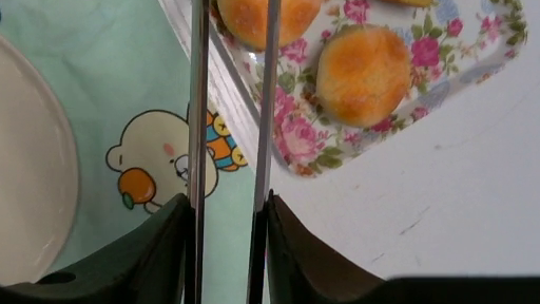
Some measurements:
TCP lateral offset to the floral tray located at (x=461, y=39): right: 17.0cm
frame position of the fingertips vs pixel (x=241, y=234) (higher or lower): higher
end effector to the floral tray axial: 18.6cm
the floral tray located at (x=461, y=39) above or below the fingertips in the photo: above
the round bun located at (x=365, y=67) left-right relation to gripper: right
